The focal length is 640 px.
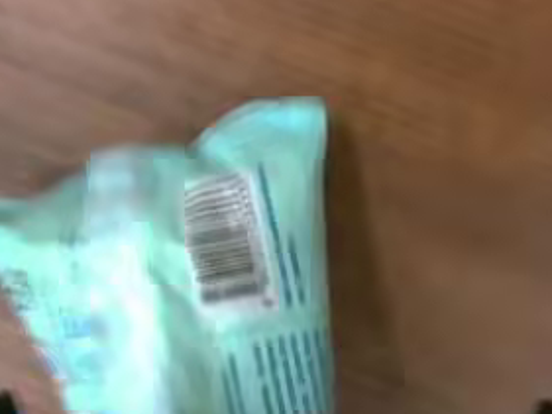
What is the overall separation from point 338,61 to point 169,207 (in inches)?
1.75

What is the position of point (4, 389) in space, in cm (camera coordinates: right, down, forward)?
(-6.6, 4.5, 15.6)

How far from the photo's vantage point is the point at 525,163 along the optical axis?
4.88 inches

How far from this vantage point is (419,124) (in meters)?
0.13

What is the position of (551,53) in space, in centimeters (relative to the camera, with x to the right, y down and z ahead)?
(5.2, -2.9, 11.9)

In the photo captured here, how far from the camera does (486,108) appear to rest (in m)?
0.12

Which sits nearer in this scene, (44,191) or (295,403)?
(295,403)

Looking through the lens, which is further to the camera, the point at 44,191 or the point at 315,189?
the point at 44,191

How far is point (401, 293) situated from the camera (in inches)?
5.27

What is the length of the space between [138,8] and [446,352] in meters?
0.10

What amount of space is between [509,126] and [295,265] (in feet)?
0.17

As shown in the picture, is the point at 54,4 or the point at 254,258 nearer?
the point at 254,258

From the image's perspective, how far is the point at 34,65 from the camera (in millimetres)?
136

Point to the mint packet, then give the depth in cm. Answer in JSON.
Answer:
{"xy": [211, 358], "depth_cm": 11.5}

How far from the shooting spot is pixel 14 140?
0.14 m

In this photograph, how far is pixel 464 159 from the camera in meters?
0.13

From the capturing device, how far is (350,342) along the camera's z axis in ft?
0.45

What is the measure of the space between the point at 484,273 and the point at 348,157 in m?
0.04
